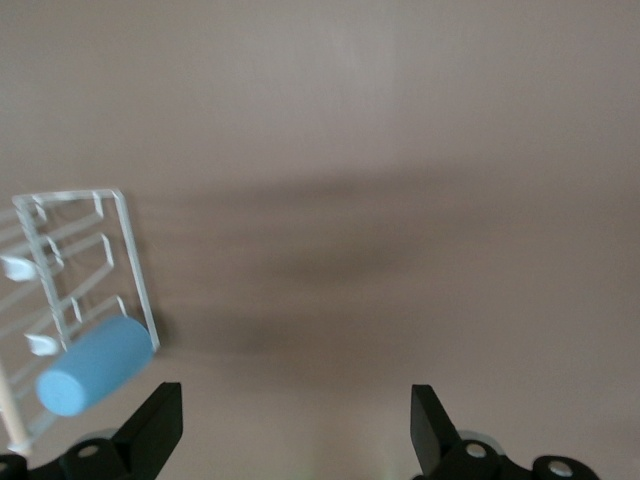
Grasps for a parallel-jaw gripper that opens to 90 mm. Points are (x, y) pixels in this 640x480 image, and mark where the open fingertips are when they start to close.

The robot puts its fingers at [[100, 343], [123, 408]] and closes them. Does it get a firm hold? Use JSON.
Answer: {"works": false, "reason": "slips"}

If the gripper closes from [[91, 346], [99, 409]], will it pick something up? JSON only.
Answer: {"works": true}

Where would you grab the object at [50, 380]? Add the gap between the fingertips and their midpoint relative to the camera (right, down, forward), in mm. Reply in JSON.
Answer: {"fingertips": [[45, 364], [117, 398]], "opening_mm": 84, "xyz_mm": [-266, 151, 423]}

